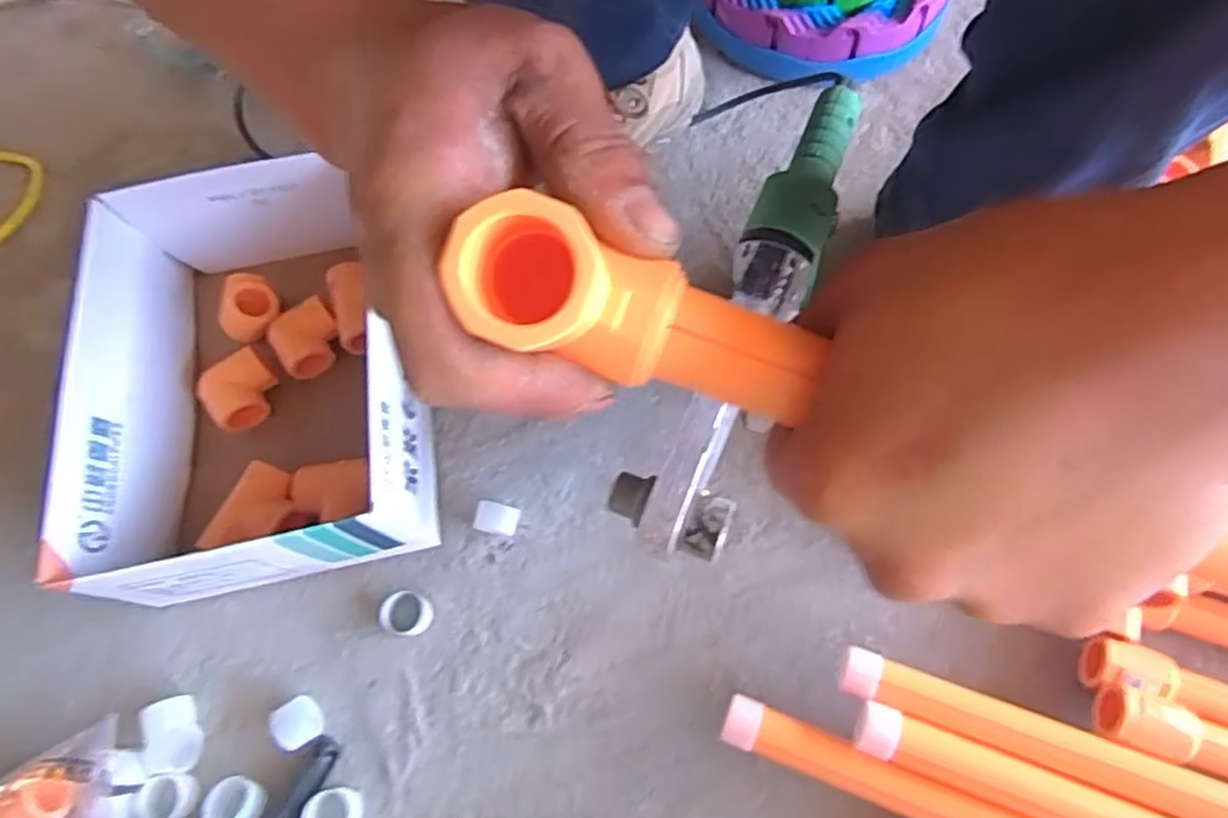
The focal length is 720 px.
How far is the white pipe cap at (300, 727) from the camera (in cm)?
45.2
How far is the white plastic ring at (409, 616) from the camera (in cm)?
47.9
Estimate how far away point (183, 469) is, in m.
0.452
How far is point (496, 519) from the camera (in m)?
0.491
